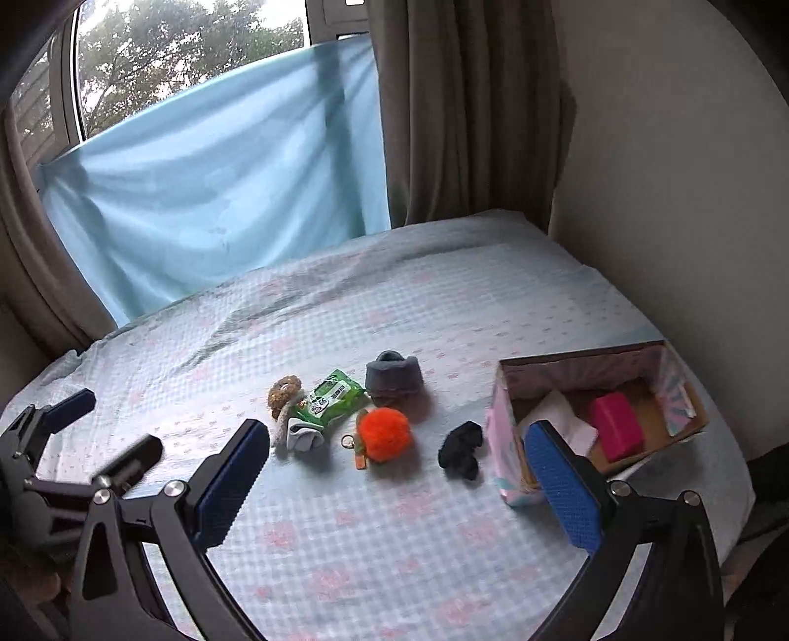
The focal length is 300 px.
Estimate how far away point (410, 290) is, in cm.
63.2
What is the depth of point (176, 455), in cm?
40.4
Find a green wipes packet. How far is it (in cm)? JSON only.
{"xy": [328, 397], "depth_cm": 45.0}
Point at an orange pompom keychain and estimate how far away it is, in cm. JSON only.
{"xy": [384, 434], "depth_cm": 36.9}
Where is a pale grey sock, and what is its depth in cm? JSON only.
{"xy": [304, 439], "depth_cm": 38.7}
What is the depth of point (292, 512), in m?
0.346
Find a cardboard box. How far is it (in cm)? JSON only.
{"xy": [507, 429], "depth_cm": 32.0}
